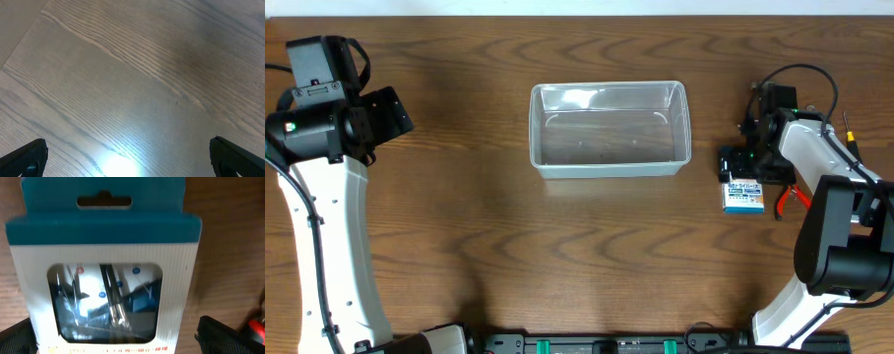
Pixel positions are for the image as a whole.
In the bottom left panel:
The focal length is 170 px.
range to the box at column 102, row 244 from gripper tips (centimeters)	5.4
